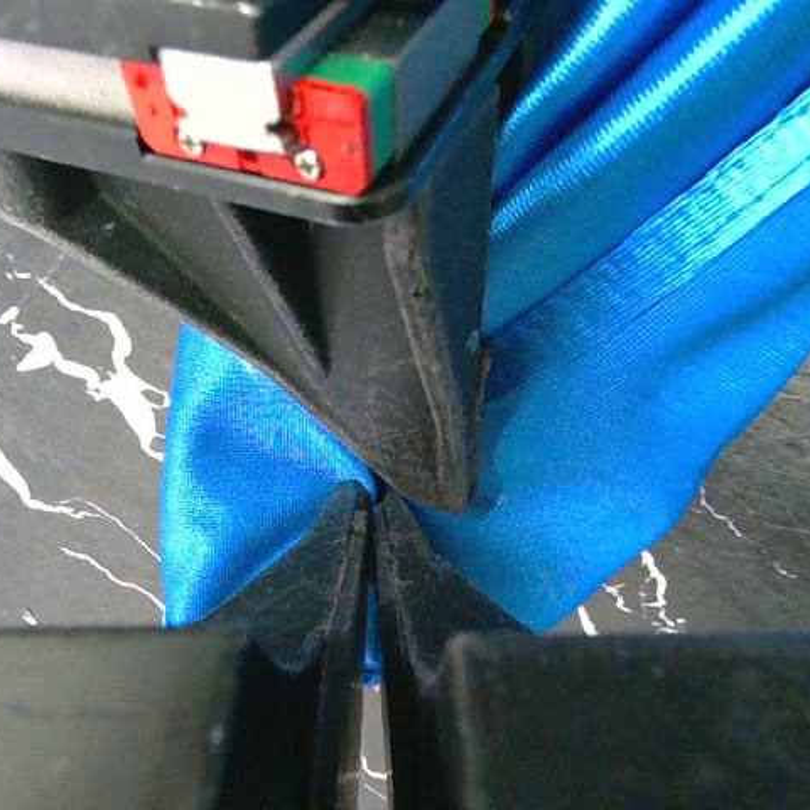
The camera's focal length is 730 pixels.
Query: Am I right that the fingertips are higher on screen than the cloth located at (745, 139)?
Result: No.
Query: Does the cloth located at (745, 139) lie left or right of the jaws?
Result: Right.
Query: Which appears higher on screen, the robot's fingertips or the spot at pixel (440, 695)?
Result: The robot's fingertips.
